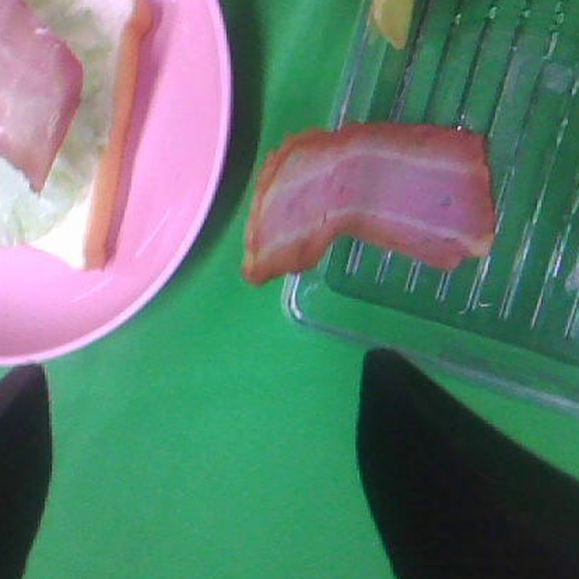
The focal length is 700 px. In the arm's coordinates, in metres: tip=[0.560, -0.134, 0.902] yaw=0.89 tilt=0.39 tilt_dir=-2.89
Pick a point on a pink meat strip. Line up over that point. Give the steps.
Pink meat strip: at (14, 76)
Going straight down, the gripper lands at: (313, 256)
Gap right in the picture ≈ -0.095 m
Gap up in the picture ≈ 0.065 m
Picture right, in the arm's axes = (cos(yaw), sin(yaw)) = (cos(0.89), sin(0.89)) = (0.629, 0.777)
Picture up, in the arm's axes = (-sin(yaw), cos(yaw)) = (-0.777, 0.629)
Move = gap right × picture right + gap up × picture up = -0.095 × (0.629, 0.777) + 0.065 × (-0.777, 0.629) = (-0.110, -0.033) m
New position = tip + move = (0.560, -0.134) + (-0.110, -0.033) = (0.450, -0.167) m
Length of the move = √((-0.110)² + (-0.033)²) = 0.115 m
Lined up before the move (within 0.02 m)? 0.115 ≥ 0.02, so no
